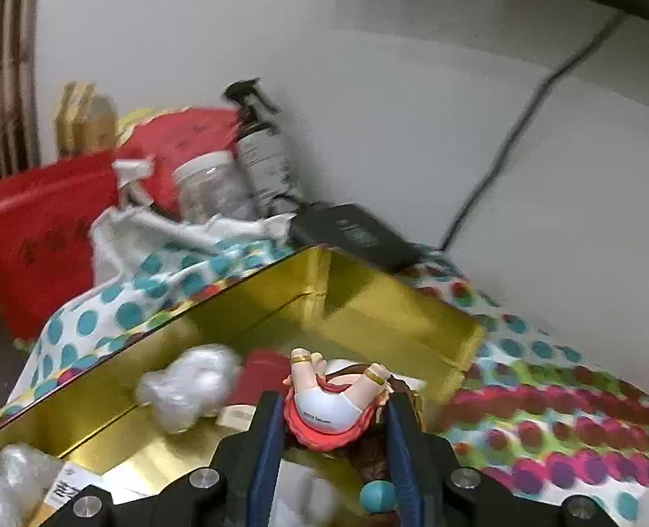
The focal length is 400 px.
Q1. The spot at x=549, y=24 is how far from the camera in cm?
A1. 26.0

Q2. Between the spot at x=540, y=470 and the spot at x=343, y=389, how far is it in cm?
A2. 20.2

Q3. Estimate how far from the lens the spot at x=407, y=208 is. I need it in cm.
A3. 43.0

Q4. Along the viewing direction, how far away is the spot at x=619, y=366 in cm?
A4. 30.1

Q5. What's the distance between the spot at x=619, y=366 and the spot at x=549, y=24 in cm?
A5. 32.8

